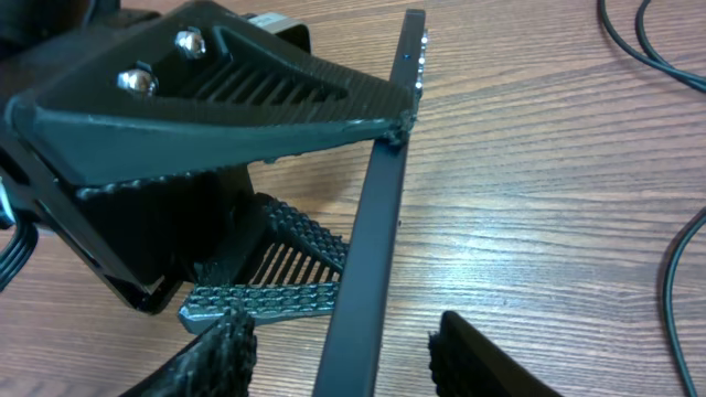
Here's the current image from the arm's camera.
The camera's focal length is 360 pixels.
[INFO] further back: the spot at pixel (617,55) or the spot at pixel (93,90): the spot at pixel (617,55)
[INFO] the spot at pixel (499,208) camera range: 27.6 centimeters
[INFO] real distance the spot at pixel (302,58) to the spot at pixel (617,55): 33.0 centimeters
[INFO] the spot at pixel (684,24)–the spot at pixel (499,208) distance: 22.5 centimeters
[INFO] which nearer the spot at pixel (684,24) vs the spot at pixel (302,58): the spot at pixel (302,58)
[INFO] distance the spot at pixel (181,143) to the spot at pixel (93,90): 1.9 centimeters
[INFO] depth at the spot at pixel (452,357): 8.2 centimeters
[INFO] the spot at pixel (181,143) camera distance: 7.4 centimeters
